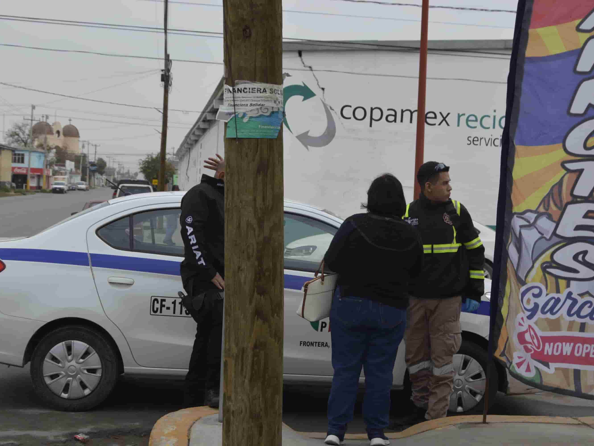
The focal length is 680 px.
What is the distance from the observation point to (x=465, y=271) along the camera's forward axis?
5022 millimetres

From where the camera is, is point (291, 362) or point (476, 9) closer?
point (291, 362)

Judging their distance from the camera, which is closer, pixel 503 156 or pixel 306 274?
pixel 503 156

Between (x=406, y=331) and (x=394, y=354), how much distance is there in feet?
2.61

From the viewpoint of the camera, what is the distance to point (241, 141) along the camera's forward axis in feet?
9.80

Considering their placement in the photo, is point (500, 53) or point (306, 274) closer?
point (306, 274)

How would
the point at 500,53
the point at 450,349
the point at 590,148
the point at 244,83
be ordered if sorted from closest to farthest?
the point at 244,83
the point at 590,148
the point at 450,349
the point at 500,53

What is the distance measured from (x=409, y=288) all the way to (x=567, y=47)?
198cm

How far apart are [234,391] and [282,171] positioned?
1.02 metres

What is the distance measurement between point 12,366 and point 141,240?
2006 millimetres

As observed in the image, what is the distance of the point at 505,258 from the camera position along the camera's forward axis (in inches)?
168

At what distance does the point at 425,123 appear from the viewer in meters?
21.1

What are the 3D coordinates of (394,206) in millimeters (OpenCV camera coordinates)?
(627, -104, 4379)

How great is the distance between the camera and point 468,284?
16.5 ft

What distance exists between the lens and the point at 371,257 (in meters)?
4.28

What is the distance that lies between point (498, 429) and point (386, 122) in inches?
655

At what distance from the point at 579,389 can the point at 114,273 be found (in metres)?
3.45

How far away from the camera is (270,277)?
3.00 meters

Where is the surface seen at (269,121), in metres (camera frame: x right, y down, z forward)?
(-0.12, -0.45, 3.00)

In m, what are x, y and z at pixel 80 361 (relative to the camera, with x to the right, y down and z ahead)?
(-1.69, 1.08, 5.24)

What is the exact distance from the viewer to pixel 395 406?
596 centimetres

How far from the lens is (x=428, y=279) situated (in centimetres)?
496

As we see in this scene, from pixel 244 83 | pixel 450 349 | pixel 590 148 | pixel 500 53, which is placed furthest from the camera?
pixel 500 53
